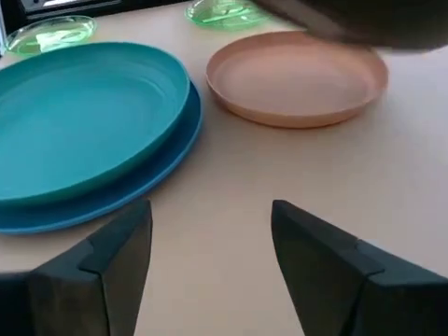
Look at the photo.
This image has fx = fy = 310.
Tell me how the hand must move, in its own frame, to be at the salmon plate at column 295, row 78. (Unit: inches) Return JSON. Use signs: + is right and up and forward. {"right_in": 4.5, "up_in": 1.2, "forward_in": 10.5}
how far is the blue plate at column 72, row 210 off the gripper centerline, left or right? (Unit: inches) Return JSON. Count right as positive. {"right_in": -3.6}
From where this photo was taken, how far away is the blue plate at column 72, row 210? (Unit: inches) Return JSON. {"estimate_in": 8.6}
